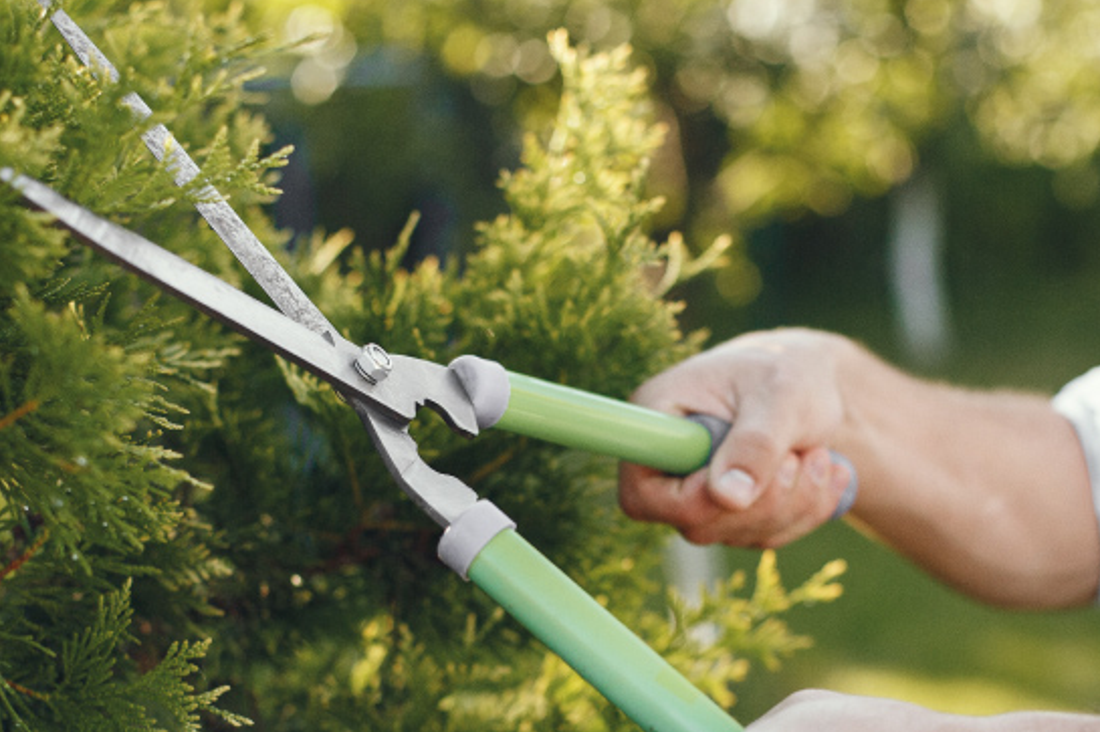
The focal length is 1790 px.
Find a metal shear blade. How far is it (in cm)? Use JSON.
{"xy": [269, 323], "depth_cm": 65.1}
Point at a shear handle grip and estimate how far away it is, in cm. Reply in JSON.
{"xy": [620, 666], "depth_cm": 67.5}
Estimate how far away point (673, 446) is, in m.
0.774
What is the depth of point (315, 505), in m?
0.787
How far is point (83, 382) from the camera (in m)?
0.574
